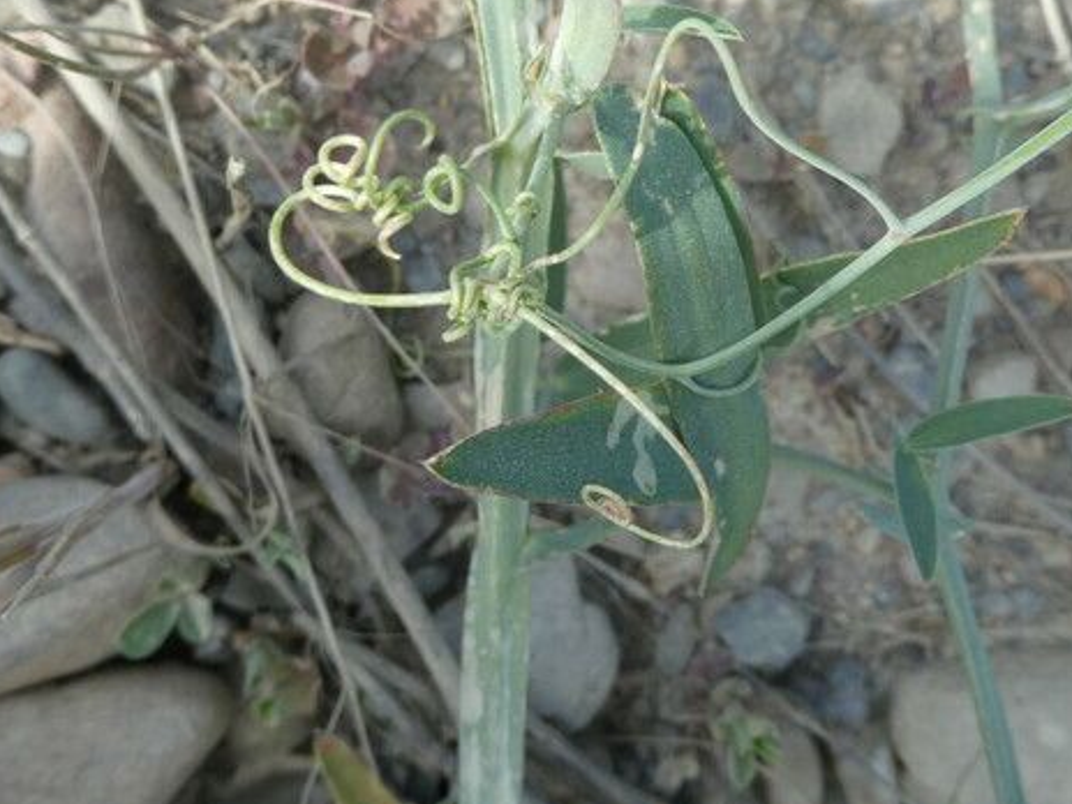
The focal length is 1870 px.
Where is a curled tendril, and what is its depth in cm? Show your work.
Location: (375, 192)
Opposite edges: (306, 174), (465, 188)
Apparent span = sqrt((465 - 306)**2 + (188 - 174)**2) = 160 px
Real span ~ 1.8 cm
Depth = focal length * real span / apparent span = 1870 * 1.8 / 160 = 21.0 cm
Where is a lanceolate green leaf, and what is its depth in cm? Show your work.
Location: (696, 306)
Opposite edges: (622, 88), (738, 555)
Apparent span = sqrt((738 - 622)**2 + (555 - 88)**2) = 481 px
Real span ~ 5.6 cm
Depth = focal length * real span / apparent span = 1870 * 5.6 / 481 = 21.8 cm
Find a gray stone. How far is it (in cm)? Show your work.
Location: (109, 241)
Opposite edges: (40, 95), (183, 382)
Apparent span = sqrt((183 - 40)**2 + (382 - 95)**2) = 321 px
Real span ~ 4.7 cm
Depth = focal length * real span / apparent span = 1870 * 4.7 / 321 = 27.4 cm
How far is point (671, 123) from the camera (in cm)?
21.6
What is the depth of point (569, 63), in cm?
20.0
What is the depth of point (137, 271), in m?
0.277
